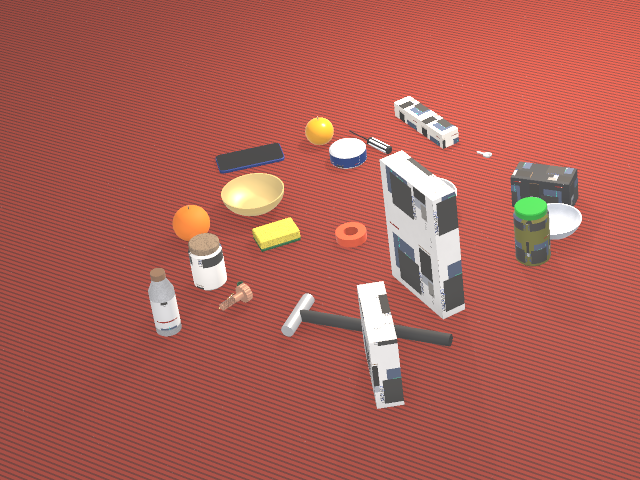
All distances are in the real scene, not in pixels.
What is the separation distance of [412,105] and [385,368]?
1.029 metres

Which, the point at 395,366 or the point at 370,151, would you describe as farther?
the point at 370,151

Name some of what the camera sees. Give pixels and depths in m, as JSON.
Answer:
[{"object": "bottle", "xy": [163, 304], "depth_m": 3.447}]

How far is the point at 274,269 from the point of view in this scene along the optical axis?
3.640 meters

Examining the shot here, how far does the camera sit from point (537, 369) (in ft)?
10.756

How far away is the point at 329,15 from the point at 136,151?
74.9cm

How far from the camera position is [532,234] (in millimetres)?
3491

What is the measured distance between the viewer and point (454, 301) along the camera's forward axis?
11.247 feet

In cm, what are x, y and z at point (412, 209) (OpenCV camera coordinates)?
(18.1, -6.0, 336.3)

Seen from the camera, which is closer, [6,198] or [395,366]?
[395,366]

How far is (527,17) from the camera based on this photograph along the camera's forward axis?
4411mm

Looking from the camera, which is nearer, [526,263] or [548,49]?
[526,263]

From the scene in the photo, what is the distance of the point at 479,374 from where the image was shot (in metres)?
3.286

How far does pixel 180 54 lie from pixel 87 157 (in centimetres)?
50.0

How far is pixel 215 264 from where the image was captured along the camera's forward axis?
3567 mm

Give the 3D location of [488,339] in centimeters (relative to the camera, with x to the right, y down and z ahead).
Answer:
(33.0, 19.5, 336.9)

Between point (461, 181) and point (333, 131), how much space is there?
0.356m

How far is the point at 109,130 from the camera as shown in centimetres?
418.7
